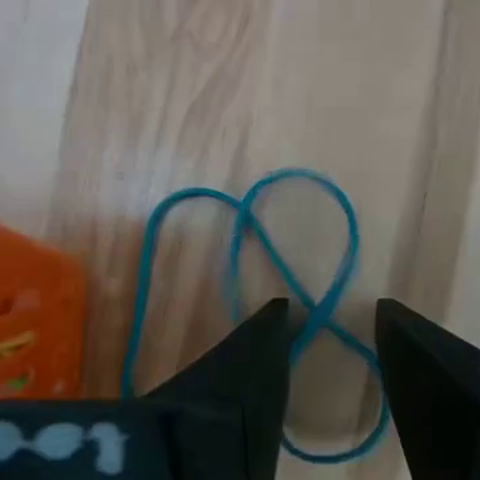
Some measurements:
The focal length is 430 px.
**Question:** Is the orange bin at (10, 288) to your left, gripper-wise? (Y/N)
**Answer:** Y.

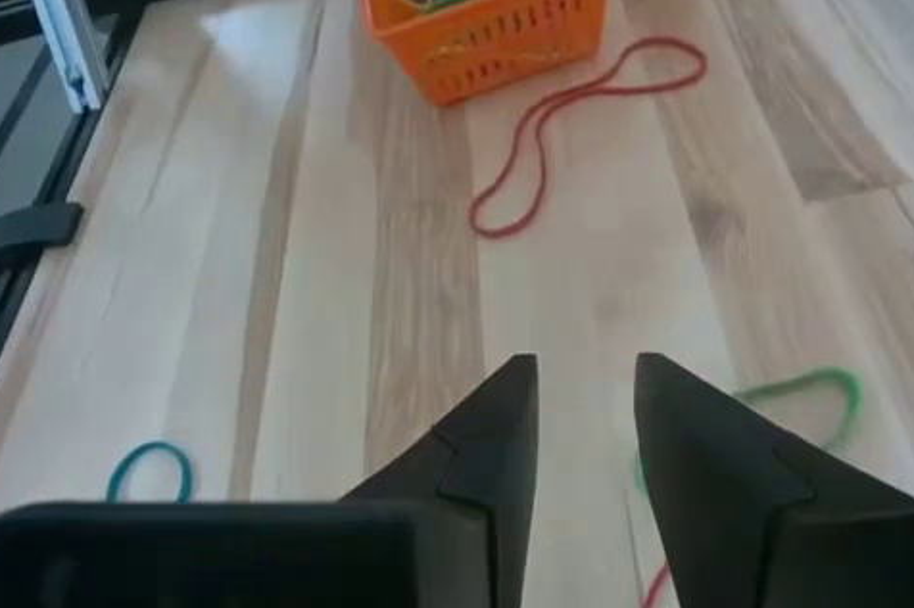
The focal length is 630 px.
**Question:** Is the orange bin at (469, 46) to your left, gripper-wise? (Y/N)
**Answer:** Y.

